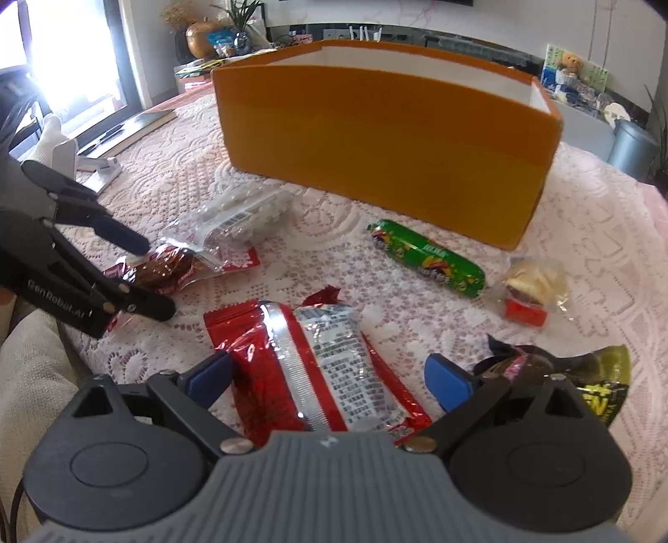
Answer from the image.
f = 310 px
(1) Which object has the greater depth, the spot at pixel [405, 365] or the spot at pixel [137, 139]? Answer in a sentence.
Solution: Measured from the camera, the farther of the spot at pixel [405, 365] and the spot at pixel [137, 139] is the spot at pixel [137, 139].
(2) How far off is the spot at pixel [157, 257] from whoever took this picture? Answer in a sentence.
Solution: The spot at pixel [157, 257] is at a depth of 203 mm.
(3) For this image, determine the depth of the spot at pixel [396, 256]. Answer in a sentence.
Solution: Relative to the camera, the spot at pixel [396, 256] sits at a depth of 203 mm.
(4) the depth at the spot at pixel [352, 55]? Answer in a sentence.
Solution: In this image, the depth of the spot at pixel [352, 55] is roughly 337 mm.
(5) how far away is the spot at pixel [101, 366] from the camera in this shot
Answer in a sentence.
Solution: The camera's distance to the spot at pixel [101, 366] comes out to 167 mm.
